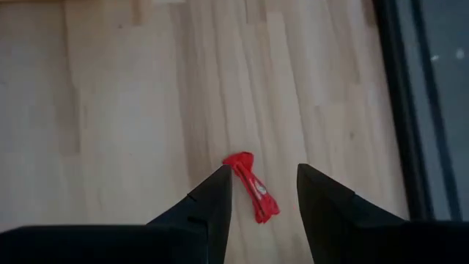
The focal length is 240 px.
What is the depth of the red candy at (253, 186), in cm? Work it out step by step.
Real size ≈ 8.2 cm
Edge pixels: (234, 153), (271, 217)
Size in pixels = √((271 - 234)² + (217 - 153)²) = 74 px
Distance = focal length · real size / size in pixels = 240 · 8.2 / 74 = 26.6 cm
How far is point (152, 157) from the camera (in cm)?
26.7
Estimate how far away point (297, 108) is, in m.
0.299
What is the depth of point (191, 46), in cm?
28.3
